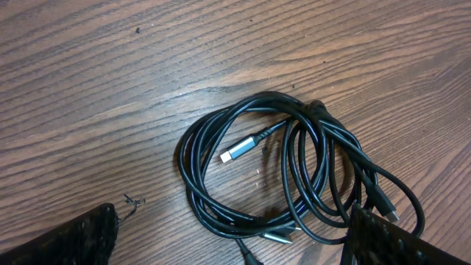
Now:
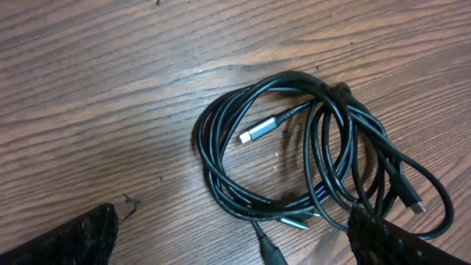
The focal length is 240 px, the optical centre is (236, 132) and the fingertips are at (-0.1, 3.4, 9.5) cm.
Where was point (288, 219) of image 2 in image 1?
[271, 235]
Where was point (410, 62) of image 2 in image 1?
[379, 77]
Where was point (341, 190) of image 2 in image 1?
[319, 204]
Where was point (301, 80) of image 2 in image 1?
[277, 100]
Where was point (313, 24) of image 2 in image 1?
[288, 45]
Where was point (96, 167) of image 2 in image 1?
[78, 193]
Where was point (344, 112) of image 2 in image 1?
[317, 129]
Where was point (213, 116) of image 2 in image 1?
[193, 138]
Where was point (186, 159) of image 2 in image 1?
[168, 181]
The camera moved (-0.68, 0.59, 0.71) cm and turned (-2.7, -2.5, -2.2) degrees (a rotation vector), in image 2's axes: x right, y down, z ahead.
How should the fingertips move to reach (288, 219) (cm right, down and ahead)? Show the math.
Same point in image 1: (271, 235)
Lens distortion: small
Without the rotation = (271, 235) rotated by (2.7, 2.5, 2.2) degrees = (277, 224)
Shift in x = 277 − 288 = -11 px
Pixels from centre = 277 − 236 = 41 px
Depth = (focal length × move right − pixels from centre × move ahead) / shift = (240 × (-0.68) − 41 × 0.71) / (-11) = (-163.2 − 29.11) / (-11) = -192.31 / (-11) = 17.5 cm
Right of the camera = (x − centre x) × depth / focal length = (288 − 236) × 17.5 / 240 = 3.8 cm
Down from the camera = (y − centre y) × depth / focal length = (219 − 132) × 17.5 / 240 = 6.3 cm
Offset = (right, down, depth) − fingertips = (3.8, 6.3, 17.5) − (-0.1, 3.4, 9.5) = (3.9, 2.9, 8.0) cm
Between the fingers? no
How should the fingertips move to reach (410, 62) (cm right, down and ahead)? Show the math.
Same point in image 1: (379, 77)
Lens distortion: small
Without the rotation = (379, 77) rotated by (2.7, 2.5, 2.2) degrees = (398, 69)
Shift in x = 398 − 410 = -12 px
Pixels from centre = 398 − 236 = 162 px
Depth = (focal length × move right − pixels from centre × move ahead) / shift = (240 × (-0.68) − 162 × 0.71) / (-12) = (-163.2 − 115.02) / (-12) = -278.22 / (-12) = 23.2 cm
Right of the camera ≈ 17.1 cm
Down from the camera ≈ -6.9 cm
Offset = (right, down, depth) − fingertips = (17.1, -6.9, 23.2) − (-0.1, 3.4, 9.5) = (17.2, -10.3, 13.7) cm
Between the fingers? no
